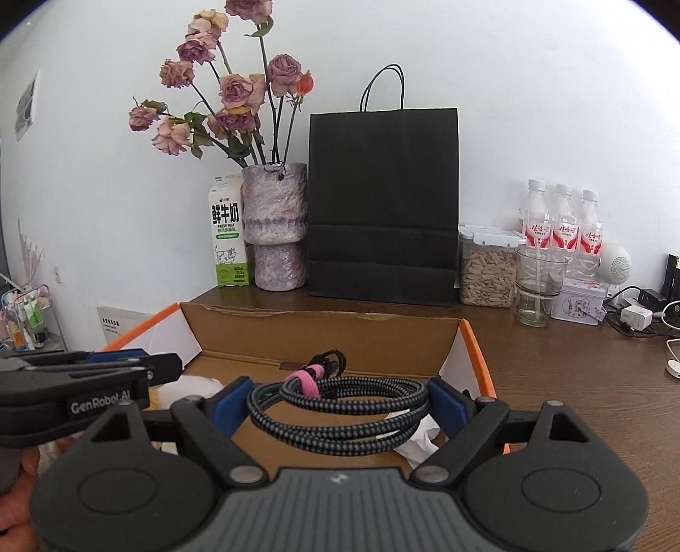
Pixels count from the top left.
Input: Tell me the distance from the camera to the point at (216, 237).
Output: approximately 62.3 centimetres
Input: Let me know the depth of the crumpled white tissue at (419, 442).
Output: approximately 21.5 centimetres
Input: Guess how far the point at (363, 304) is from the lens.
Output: approximately 54.9 centimetres
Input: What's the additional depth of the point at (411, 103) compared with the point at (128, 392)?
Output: approximately 40.6 centimetres
